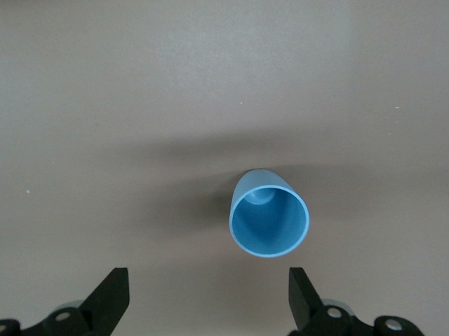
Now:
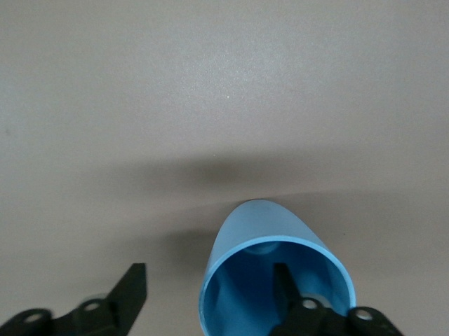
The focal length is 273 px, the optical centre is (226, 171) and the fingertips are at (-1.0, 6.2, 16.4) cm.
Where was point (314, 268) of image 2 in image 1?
[292, 204]
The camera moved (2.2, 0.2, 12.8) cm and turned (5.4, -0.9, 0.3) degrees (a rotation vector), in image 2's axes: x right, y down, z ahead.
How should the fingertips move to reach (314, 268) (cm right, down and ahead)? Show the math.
Same point in image 1: (292, 204)
Lens distortion: small
With the camera's turn undone = (292, 204) rotated by (-5.4, 0.9, -0.3) degrees = (298, 230)
Parallax in y = 230 - 268 = -38 px
Pixels from centre = 230 - 171 = 59 px
Depth = (focal length * move down - pixels from centre * move ahead) / parallax = (273 * 0.2 - 59 * 12.8) / (-38) = (54.6 - 755.2) / (-38) = -700.6 / (-38) = 18.4 cm
Right of the camera = (x - centre x) * depth / focal length = (314 - 226) * 18.4 / 273 = 5.9 cm
Down from the camera = (y - centre y) * depth / focal length = (268 - 171) * 18.4 / 273 = 6.5 cm
Offset = (right, down, depth) - fingertips = (5.9, 6.5, 18.4) - (-1.0, 6.2, 16.4) = (6.9, 0.3, 2.0) cm
Between the fingers? no
